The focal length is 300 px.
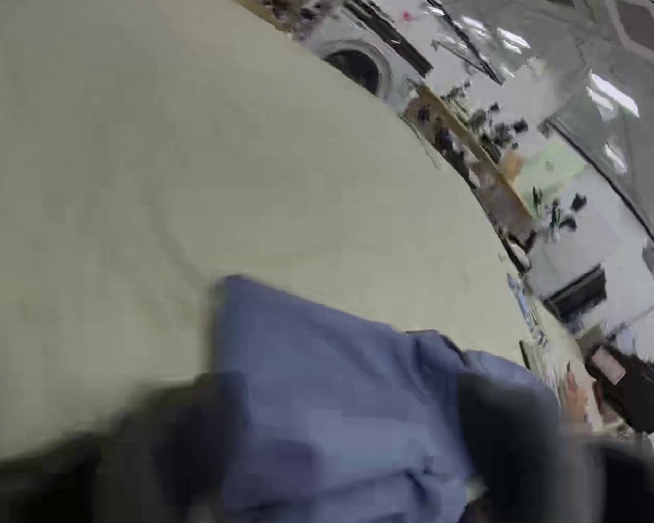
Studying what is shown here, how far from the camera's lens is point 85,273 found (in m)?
0.129

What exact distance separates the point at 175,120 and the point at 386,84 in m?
1.406

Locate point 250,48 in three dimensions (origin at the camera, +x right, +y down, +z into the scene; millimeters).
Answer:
(-157, -414, 470)

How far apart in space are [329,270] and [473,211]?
894mm

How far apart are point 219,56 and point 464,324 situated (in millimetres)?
557

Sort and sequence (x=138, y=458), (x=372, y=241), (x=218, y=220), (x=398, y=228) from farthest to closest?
(x=398, y=228)
(x=372, y=241)
(x=218, y=220)
(x=138, y=458)

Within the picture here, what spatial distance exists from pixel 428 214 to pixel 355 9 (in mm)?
1124

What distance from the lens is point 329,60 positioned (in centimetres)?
122.8

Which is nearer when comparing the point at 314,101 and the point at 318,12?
the point at 314,101

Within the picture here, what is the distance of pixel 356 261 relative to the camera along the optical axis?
0.310 metres

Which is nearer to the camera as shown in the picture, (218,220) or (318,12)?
(218,220)

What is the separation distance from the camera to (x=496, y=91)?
5.367 metres

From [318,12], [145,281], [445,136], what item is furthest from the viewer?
[445,136]

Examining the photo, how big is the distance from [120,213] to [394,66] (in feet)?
4.909

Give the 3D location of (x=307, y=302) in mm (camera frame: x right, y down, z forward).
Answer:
(-15, 31, 220)

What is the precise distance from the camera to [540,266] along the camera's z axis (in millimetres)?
3980

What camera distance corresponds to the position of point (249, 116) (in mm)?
326

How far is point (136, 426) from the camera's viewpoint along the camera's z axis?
0.110 metres

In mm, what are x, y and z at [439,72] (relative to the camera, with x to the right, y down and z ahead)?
(2824, -4788, 6133)

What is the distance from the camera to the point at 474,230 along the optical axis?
2.664ft

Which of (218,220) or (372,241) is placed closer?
(218,220)

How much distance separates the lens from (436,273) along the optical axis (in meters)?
0.439

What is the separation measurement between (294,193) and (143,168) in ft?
0.506
